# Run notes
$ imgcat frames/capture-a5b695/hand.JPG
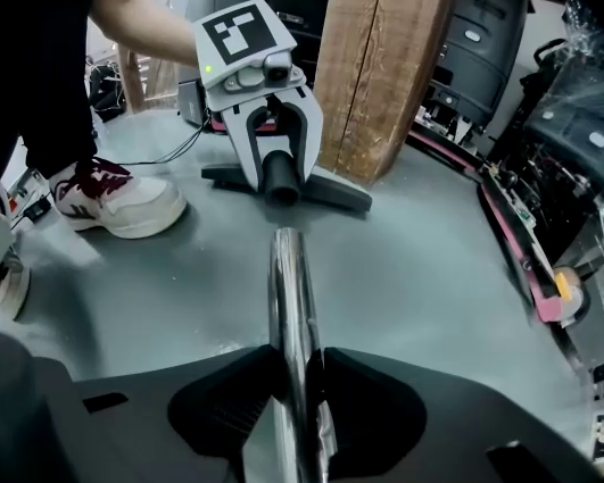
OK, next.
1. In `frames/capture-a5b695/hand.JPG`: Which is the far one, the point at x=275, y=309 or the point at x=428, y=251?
The point at x=428, y=251.
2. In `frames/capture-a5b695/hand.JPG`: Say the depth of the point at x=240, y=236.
21.1cm.
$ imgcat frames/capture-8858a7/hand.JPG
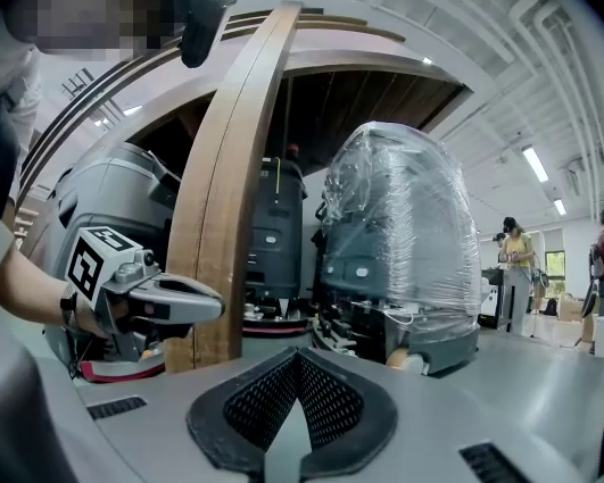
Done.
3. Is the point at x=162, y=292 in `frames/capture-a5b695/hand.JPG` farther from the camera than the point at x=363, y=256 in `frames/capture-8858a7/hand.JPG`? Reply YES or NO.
NO.
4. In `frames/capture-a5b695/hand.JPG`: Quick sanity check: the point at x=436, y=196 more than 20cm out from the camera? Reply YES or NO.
YES.
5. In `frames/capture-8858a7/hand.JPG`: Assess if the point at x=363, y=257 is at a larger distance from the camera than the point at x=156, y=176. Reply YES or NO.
YES.
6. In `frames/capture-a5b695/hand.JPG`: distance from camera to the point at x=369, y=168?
28.2cm.
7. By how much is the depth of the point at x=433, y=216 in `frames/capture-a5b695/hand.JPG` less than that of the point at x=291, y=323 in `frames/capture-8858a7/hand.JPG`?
55.9cm.
